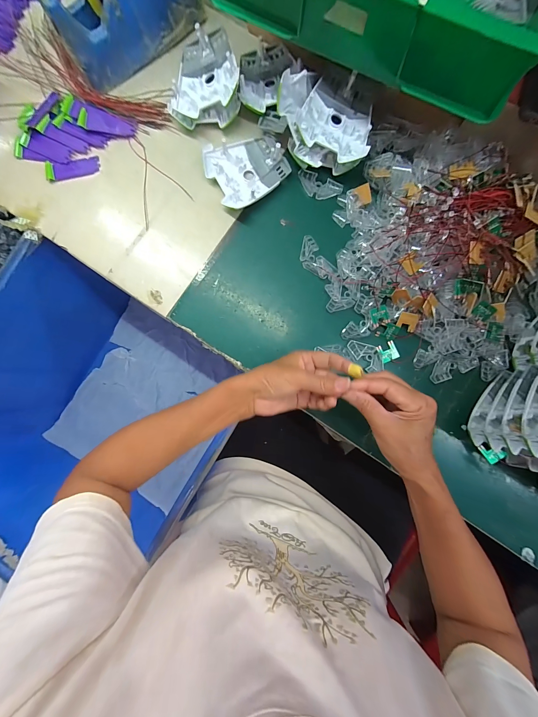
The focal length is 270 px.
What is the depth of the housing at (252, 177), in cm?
39.7
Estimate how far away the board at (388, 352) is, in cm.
38.6
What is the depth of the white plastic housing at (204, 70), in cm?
39.1
